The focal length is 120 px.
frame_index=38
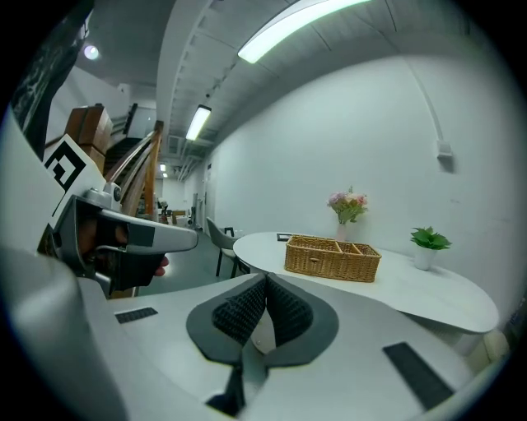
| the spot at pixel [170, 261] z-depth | 6 ft |
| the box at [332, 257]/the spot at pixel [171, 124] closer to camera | the box at [332, 257] |
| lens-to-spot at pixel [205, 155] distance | 12 ft |
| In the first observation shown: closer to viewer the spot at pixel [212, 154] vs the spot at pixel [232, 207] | the spot at pixel [232, 207] |
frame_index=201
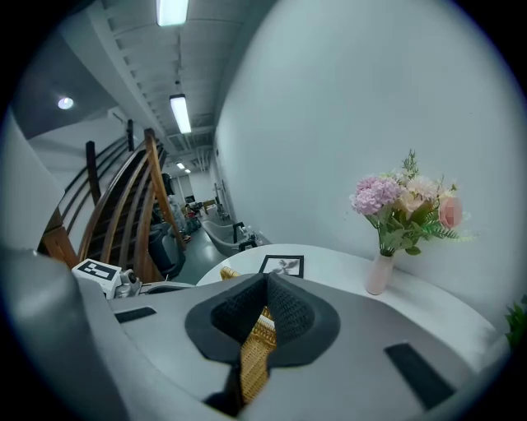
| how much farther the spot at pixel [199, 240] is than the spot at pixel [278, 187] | 6 ft |
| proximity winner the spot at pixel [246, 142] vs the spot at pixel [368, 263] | the spot at pixel [368, 263] |
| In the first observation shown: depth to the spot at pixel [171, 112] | 6 ft |
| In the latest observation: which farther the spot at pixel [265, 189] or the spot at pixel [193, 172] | the spot at pixel [193, 172] |
